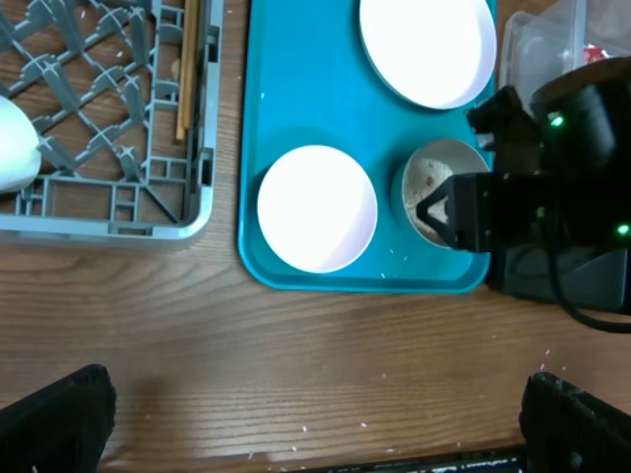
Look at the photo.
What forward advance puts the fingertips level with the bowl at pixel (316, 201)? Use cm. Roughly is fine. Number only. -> 33
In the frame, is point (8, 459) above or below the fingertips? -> below
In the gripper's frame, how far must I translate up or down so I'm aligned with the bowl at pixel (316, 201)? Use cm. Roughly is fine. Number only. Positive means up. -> -9
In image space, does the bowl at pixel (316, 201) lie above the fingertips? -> yes
